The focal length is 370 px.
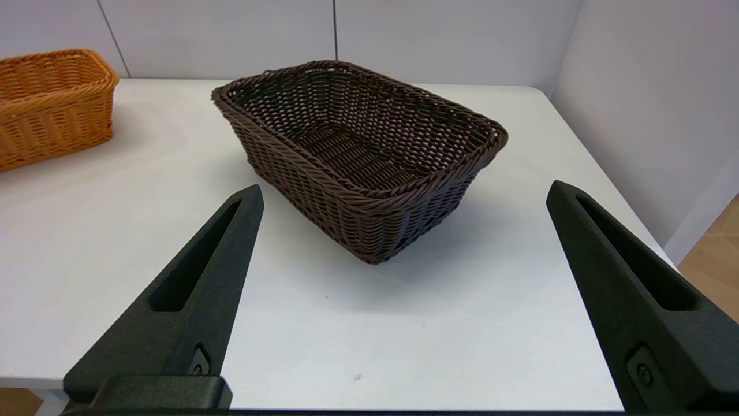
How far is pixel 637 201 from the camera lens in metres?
0.462

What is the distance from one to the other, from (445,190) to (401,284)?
0.303 ft

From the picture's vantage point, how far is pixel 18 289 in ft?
1.081

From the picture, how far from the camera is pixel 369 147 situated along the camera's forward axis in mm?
495

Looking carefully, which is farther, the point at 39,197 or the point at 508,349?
the point at 39,197

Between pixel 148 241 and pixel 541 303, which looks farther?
pixel 148 241

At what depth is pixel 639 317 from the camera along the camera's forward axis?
0.077 meters

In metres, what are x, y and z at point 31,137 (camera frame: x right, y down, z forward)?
(-0.430, -0.093, 0.470)

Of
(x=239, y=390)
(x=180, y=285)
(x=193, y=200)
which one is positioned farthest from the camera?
(x=193, y=200)

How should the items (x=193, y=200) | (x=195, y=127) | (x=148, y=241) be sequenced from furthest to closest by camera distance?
(x=195, y=127) > (x=193, y=200) > (x=148, y=241)

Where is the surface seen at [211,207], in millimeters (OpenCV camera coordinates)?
(-179, -4, 417)

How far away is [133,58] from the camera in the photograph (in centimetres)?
71.4

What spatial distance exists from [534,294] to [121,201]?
17.64 inches

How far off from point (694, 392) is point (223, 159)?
0.512m

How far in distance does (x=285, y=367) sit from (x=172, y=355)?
0.745 feet

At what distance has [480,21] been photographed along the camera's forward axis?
2.072 feet

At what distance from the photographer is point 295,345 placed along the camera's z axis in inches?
11.28

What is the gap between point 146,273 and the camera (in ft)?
1.125

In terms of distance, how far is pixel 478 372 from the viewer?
0.269 metres

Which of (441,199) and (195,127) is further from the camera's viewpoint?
(195,127)

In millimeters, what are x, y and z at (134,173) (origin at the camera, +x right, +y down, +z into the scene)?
(-300, -47, 471)

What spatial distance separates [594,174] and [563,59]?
304 millimetres

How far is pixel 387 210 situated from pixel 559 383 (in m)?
0.173
